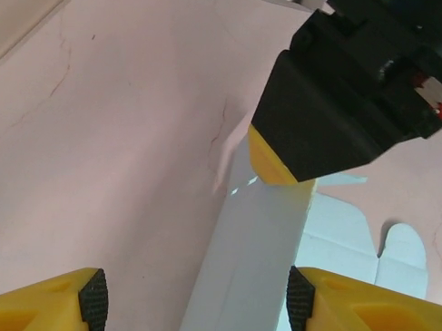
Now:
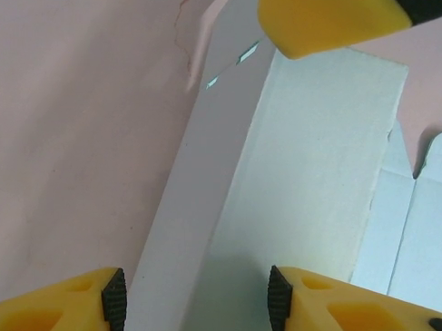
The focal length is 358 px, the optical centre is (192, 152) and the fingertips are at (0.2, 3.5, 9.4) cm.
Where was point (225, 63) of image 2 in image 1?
[241, 181]
